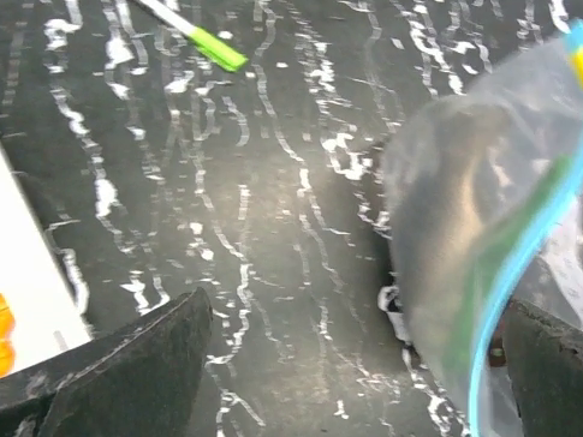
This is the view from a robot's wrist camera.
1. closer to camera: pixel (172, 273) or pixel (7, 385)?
pixel (7, 385)
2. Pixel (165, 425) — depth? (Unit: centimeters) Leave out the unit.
12.0
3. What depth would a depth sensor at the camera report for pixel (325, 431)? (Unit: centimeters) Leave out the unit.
40.6
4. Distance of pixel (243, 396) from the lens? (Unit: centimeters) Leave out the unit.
40.1
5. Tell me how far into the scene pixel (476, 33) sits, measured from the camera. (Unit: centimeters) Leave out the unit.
45.0
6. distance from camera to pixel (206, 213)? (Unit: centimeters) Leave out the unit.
40.9
